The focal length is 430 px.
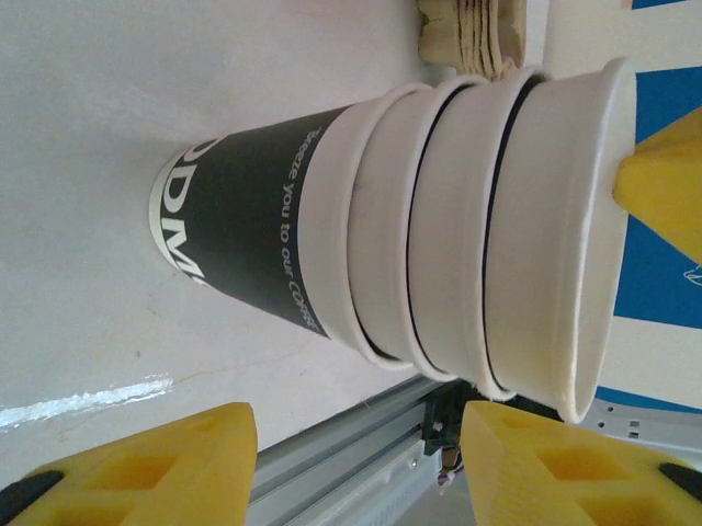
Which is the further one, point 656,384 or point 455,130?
point 656,384

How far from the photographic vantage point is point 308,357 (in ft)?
0.914

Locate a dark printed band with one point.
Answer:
(253, 219)

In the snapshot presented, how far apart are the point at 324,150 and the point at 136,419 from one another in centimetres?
14.8

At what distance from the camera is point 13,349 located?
14.0 cm

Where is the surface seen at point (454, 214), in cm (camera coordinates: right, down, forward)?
(1.9, -0.9, 8.1)

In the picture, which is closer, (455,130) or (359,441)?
(455,130)

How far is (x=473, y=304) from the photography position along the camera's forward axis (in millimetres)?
81

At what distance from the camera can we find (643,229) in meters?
0.714

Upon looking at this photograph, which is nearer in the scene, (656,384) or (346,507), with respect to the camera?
(346,507)

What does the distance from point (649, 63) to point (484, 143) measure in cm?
86.1

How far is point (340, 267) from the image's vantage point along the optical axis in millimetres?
93

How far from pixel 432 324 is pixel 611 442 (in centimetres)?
3.6

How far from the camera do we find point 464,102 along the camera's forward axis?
3.73 inches

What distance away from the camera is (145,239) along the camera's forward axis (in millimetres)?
175

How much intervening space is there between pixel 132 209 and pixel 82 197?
0.019m

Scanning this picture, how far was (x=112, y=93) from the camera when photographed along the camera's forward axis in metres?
0.157

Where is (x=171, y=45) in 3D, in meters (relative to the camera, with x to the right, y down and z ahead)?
(-0.073, -0.088, 0.174)
